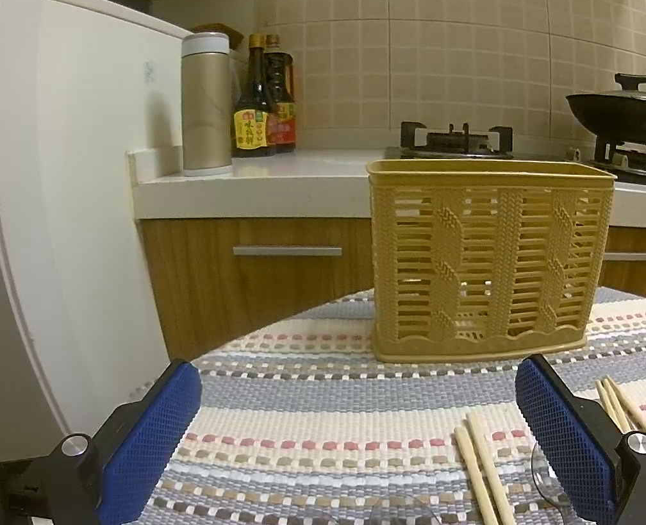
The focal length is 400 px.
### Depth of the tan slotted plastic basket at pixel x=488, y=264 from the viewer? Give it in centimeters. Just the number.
25.2

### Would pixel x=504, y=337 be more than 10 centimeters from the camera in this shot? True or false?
true

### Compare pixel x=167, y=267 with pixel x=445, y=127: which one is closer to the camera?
pixel x=167, y=267

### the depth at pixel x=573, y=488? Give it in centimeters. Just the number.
6.2

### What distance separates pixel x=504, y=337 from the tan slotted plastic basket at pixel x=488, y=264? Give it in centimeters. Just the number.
6.4

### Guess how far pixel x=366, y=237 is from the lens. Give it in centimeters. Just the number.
47.4

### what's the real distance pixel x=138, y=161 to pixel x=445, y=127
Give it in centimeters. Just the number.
75.7

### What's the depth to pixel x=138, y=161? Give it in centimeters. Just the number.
48.7

